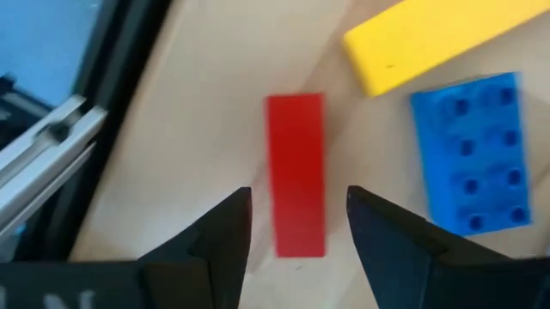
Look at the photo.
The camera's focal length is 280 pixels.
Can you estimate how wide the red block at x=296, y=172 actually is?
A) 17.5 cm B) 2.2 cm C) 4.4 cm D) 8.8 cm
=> B) 2.2 cm
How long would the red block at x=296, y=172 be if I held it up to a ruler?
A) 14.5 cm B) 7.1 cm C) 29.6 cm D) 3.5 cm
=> B) 7.1 cm
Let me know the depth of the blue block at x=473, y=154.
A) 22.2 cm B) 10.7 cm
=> B) 10.7 cm
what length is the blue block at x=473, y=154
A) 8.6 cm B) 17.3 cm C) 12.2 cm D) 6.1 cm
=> D) 6.1 cm
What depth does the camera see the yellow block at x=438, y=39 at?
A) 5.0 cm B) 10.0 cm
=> B) 10.0 cm
